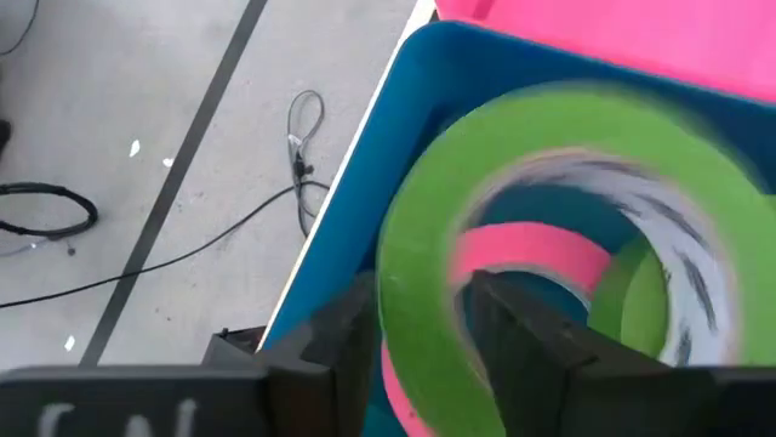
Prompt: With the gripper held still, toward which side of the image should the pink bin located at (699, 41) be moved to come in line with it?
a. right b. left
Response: b.

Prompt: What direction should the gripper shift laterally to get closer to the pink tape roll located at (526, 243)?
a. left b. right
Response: b.

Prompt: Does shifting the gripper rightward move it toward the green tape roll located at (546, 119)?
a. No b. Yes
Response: b.

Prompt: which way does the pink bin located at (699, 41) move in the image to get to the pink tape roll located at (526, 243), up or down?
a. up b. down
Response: b.

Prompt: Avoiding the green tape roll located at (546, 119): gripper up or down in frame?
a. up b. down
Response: b.

